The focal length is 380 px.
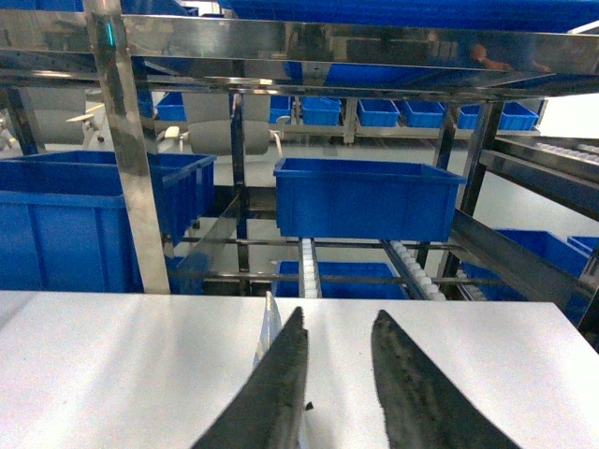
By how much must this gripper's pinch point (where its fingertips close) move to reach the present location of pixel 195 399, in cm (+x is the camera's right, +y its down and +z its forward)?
(-12.5, 15.0, 28.7)

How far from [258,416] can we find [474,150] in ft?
3.965

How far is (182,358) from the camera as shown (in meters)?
0.434

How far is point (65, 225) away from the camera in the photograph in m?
0.559

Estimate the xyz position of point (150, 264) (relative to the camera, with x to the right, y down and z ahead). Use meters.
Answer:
(-0.212, 0.042, 0.505)

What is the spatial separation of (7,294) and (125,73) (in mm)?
360

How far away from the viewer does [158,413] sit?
37.3 cm

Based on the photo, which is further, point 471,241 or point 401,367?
point 471,241

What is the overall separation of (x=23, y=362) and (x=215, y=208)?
30.94 inches

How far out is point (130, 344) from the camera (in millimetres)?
450

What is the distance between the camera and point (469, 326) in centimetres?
49.4

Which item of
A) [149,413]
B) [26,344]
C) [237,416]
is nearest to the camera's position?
[237,416]

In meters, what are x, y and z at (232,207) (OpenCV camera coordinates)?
(-0.214, -0.075, 1.079)

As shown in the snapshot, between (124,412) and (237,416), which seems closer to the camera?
(237,416)

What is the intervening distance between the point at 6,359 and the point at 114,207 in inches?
8.88

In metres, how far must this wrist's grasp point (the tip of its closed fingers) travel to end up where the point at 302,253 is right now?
0.746

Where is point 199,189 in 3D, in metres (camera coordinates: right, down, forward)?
(-0.297, -0.122, 1.038)

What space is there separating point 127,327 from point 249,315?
0.153 meters

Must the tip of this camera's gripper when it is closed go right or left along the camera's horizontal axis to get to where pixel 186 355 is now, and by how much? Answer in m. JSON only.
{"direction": "left", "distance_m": 0.150}

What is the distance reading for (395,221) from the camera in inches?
37.07

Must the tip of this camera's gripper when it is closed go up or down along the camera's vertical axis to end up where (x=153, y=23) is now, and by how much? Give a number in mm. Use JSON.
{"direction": "up", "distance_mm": 230}

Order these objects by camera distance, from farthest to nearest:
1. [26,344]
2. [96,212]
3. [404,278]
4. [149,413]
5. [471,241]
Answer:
[471,241]
[404,278]
[96,212]
[26,344]
[149,413]

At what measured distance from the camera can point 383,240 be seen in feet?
3.290

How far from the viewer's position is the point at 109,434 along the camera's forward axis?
35.3 cm

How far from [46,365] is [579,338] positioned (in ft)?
2.129

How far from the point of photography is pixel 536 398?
15.72 inches

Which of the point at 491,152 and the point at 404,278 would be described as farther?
the point at 491,152
